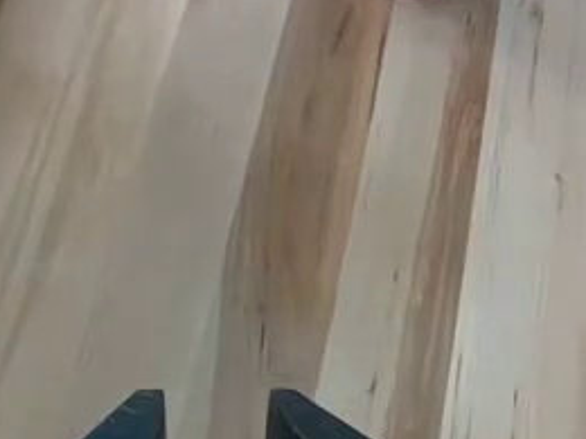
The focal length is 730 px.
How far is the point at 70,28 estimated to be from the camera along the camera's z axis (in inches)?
12.50

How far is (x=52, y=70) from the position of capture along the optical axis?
307mm

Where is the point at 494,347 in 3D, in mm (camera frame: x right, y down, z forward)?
(71, 47, 276)

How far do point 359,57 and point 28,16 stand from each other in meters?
0.145

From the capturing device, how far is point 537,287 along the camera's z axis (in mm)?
289

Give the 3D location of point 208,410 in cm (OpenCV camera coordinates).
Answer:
(-3.0, 6.7, 25.1)

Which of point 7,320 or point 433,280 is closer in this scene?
point 7,320

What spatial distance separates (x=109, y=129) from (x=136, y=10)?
0.062 meters

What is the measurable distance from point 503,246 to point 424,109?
0.215 ft

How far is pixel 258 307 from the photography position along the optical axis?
0.890 ft

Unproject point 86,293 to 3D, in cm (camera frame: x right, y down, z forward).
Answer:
(-7.7, 2.8, 26.5)

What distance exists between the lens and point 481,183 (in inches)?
12.04

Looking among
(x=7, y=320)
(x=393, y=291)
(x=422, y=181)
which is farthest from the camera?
(x=422, y=181)

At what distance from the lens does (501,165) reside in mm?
310

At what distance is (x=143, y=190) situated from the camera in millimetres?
287

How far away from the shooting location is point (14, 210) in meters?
0.276

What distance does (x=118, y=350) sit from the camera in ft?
0.842

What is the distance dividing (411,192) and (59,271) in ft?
0.459

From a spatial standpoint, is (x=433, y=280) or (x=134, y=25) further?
(x=134, y=25)

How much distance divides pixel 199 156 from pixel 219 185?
0.016 meters

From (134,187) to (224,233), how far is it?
41 mm

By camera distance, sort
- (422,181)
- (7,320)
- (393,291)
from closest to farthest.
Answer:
(7,320) → (393,291) → (422,181)
